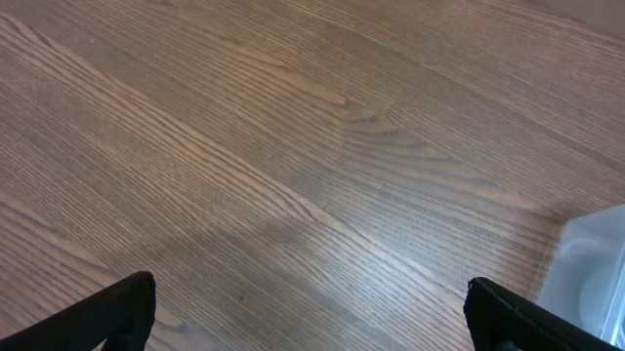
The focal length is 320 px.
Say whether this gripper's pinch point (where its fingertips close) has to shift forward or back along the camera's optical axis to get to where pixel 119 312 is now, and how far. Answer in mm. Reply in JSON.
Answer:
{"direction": "back", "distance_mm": 18}

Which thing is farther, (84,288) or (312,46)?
(312,46)

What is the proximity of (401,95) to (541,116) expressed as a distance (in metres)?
0.16

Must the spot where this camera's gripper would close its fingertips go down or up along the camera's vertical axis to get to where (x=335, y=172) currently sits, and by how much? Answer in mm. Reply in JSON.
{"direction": "up", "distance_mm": 38}

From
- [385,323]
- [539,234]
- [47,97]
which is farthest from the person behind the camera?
[47,97]

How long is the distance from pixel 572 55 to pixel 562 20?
0.05 metres

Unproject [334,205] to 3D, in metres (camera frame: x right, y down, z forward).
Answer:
(0.021, 0.030, 0.325)

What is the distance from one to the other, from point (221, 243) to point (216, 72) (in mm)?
197

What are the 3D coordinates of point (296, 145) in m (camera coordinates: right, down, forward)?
(-0.019, -0.033, 0.344)

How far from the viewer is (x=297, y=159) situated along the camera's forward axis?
0.34 m

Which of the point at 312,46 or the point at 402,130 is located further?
the point at 312,46

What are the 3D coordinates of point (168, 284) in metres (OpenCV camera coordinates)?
(-0.139, 0.104, 0.302)

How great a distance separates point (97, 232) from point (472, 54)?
0.46 m

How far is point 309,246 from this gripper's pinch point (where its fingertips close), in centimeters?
22.1

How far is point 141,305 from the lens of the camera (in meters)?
0.09

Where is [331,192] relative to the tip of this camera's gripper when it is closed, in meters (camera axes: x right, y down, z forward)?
(0.019, -0.017, 0.234)

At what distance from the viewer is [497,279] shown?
0.31 metres

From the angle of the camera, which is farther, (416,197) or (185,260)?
(416,197)

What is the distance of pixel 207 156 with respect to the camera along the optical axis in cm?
34.0

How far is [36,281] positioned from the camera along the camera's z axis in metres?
0.30

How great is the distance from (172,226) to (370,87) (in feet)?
0.86

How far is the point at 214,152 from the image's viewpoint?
341 millimetres

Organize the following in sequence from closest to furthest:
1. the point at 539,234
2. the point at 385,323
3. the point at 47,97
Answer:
the point at 385,323, the point at 539,234, the point at 47,97

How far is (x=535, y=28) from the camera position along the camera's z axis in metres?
0.39

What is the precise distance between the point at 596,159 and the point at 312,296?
1.114ft

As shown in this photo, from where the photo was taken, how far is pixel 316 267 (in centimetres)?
30.8

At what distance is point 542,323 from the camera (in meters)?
0.07
